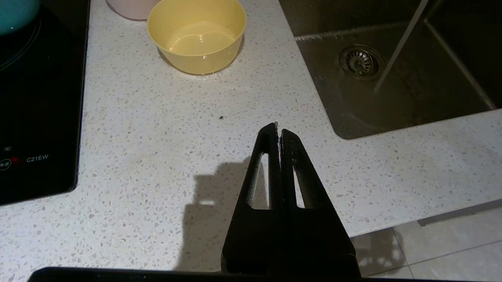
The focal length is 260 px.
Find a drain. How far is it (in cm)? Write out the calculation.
Position in the image: (361, 60)
Edge pixels: (341, 52), (381, 72)
Size in pixels = √((381 - 341)² + (72 - 52)²) = 45 px
Physical size ≈ 10.6 cm
Depth = focal length · physical size / size in pixels = 260 · 10.6 / 45 = 61.2 cm
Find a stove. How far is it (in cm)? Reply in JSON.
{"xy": [42, 50], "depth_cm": 32.5}
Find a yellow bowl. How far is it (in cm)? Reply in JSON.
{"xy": [196, 26], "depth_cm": 34.9}
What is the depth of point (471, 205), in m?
0.268
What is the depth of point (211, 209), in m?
0.256
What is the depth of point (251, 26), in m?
0.361
